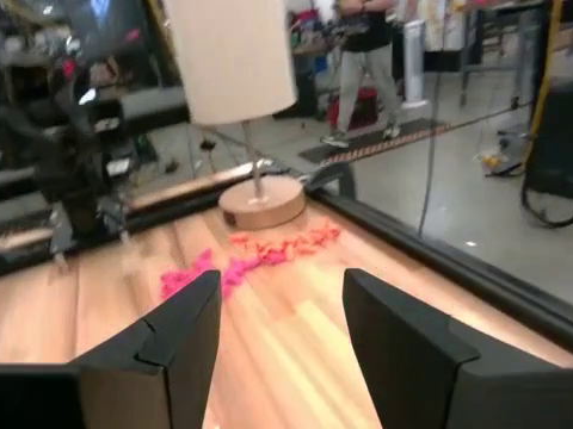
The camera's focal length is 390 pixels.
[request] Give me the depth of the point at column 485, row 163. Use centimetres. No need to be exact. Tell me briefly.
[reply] The depth of the point at column 485, row 163 is 275 centimetres.
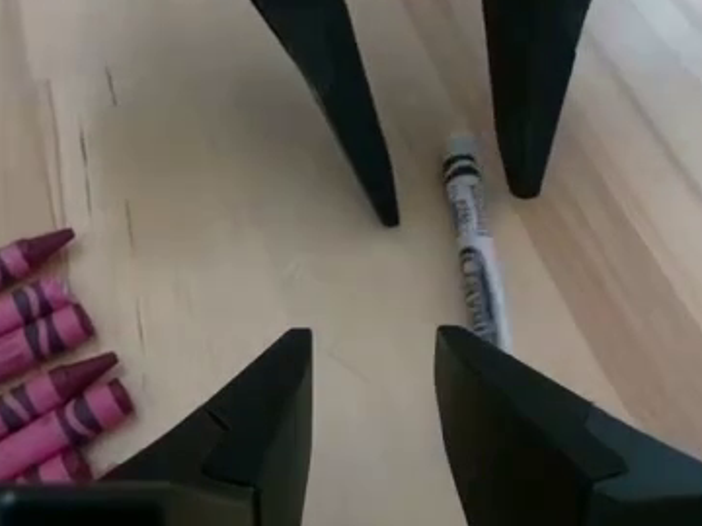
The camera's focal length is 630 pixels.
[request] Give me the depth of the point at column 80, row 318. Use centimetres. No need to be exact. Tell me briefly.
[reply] The depth of the point at column 80, row 318 is 13 centimetres.
